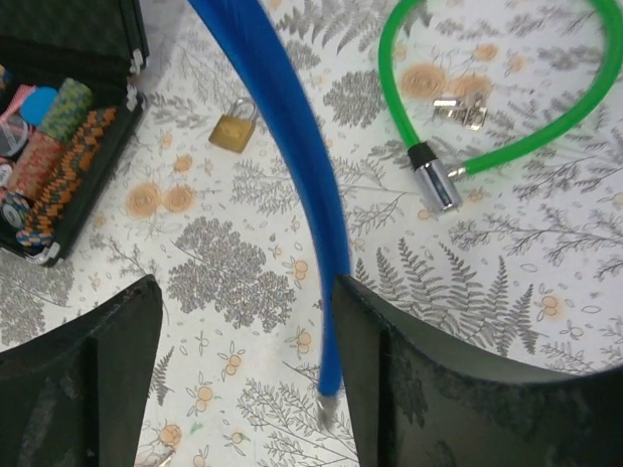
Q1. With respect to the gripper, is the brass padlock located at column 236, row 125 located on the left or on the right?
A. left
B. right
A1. A. left

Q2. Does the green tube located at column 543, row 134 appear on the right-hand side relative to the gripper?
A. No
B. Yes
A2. B. Yes

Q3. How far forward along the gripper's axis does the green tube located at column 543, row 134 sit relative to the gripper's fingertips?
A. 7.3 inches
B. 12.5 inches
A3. A. 7.3 inches

